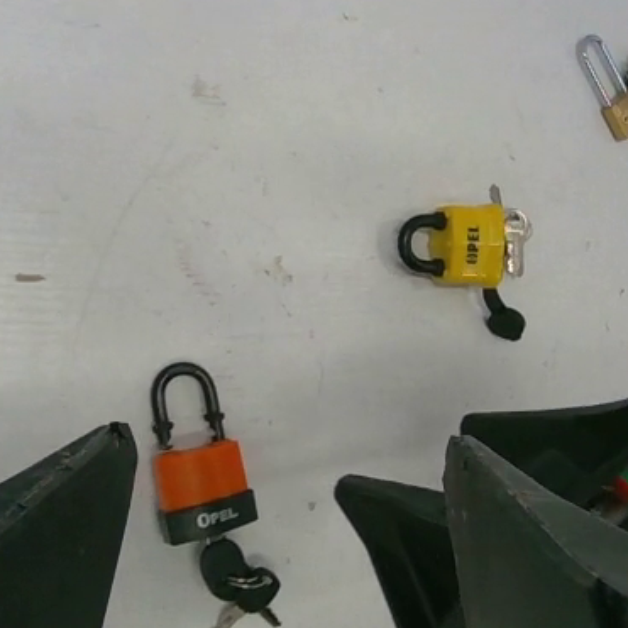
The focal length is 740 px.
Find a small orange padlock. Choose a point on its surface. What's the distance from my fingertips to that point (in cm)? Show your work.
Where the fingertips would meet: at (285, 446), depth ≈ 14.9 cm
Small orange padlock: at (202, 490), depth ≈ 34.7 cm
Forward = object depth - fingertip depth = 34.7 - 14.9 = 19.8 cm
Right of the fingertips ≈ -4.6 cm
Down from the fingertips ≈ 4.3 cm
Total distance = √(forward² + right² + down²) = √(19.8² + (-4.6)² + 4.3²) = 20.8 cm
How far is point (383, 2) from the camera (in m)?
0.424
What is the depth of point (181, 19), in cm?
36.6
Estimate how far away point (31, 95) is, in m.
0.332
